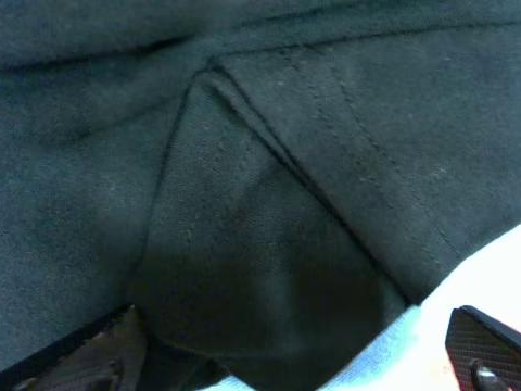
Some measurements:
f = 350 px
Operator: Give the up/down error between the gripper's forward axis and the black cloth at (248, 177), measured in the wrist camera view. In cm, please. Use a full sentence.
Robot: For the arm to point straight at the black cloth at (248, 177), its up/down shift in the gripper's own frame is 4 centimeters up.
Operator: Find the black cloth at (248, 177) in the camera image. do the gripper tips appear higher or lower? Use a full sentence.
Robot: The gripper tips are lower in the camera image.
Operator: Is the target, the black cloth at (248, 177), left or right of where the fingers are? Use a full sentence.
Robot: To line up with the black cloth at (248, 177), the gripper must shift left.
